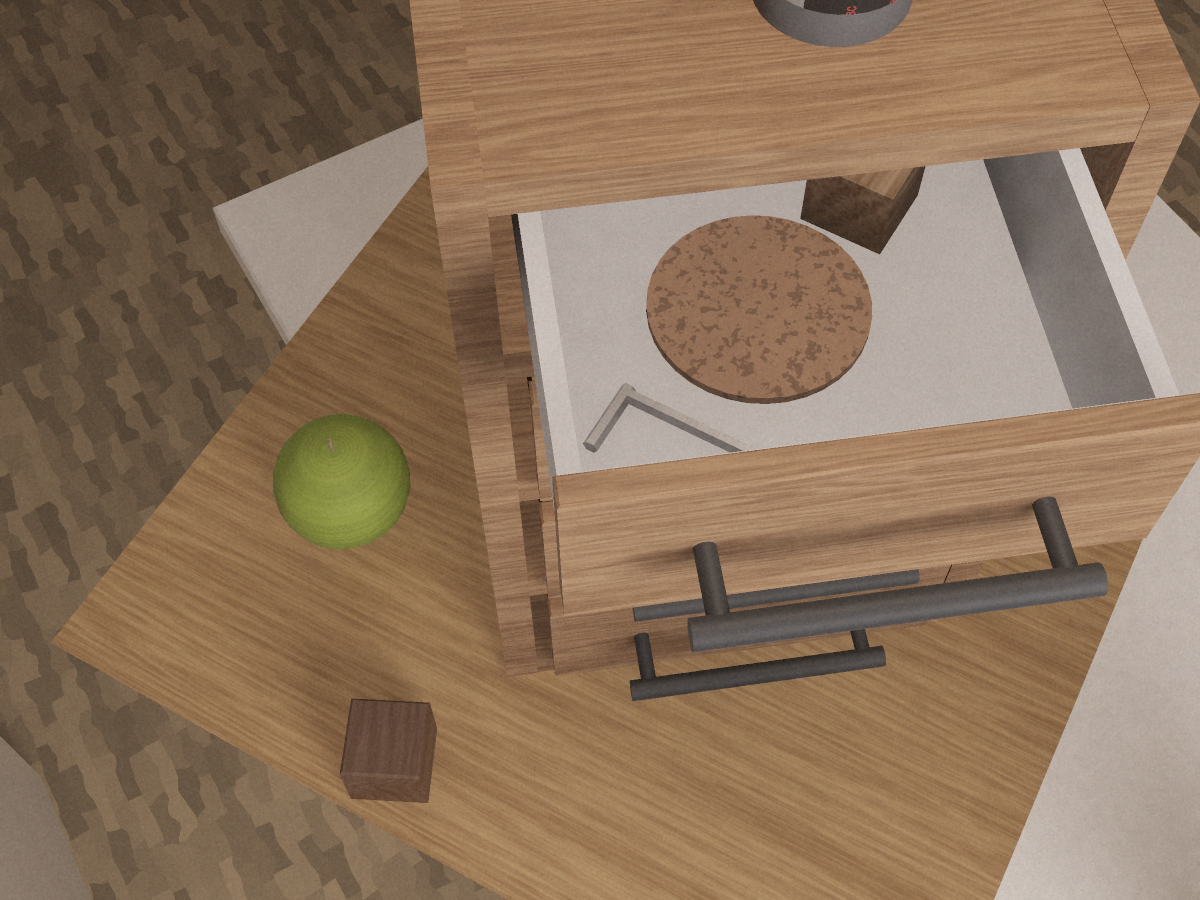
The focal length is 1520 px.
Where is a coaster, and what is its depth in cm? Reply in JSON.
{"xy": [759, 309], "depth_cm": 58.7}
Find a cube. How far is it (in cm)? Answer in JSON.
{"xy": [389, 750], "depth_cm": 79.2}
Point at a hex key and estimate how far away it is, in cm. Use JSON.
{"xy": [661, 413], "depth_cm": 56.2}
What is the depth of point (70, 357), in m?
1.81
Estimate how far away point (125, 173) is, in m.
1.96
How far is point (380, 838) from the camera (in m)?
1.51
